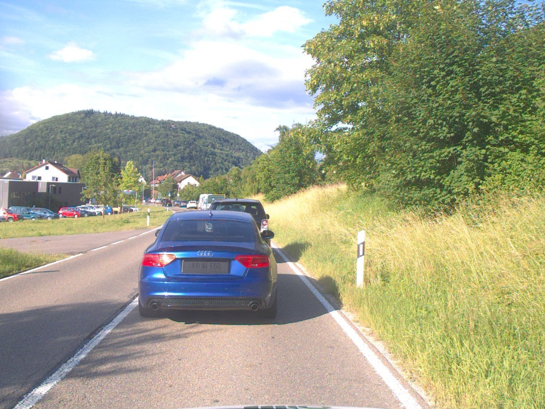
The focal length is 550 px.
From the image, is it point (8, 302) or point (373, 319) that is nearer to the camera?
point (373, 319)

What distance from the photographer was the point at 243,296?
253 inches

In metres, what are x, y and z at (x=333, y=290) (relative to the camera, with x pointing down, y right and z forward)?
(1.45, 1.08, 9.71)

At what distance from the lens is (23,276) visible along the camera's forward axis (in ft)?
35.6

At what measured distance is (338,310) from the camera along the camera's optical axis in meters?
8.01

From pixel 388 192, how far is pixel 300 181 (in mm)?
36773

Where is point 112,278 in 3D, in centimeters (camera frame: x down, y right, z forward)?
(140, -318, 1086)

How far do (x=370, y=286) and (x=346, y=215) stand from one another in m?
16.3

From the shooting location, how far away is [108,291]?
9208 mm

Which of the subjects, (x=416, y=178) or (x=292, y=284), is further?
(x=416, y=178)

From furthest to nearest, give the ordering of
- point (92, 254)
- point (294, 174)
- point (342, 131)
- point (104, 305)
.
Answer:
point (294, 174) > point (342, 131) > point (92, 254) > point (104, 305)

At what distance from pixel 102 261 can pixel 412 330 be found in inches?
381

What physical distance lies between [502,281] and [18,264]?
9846 millimetres

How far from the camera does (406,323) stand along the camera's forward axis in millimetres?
6485

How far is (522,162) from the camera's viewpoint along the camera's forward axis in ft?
51.9

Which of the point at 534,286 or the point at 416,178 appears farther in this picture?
the point at 416,178

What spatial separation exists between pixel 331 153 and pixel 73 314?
22.4 meters

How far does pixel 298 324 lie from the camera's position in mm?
7081

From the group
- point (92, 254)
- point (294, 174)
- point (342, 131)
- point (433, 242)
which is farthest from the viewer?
point (294, 174)

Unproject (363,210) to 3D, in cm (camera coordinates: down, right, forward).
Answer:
(23, 406, 2463)

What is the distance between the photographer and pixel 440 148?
17.2m

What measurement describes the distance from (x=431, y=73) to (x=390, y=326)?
39.7 feet

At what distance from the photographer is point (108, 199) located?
2277 inches
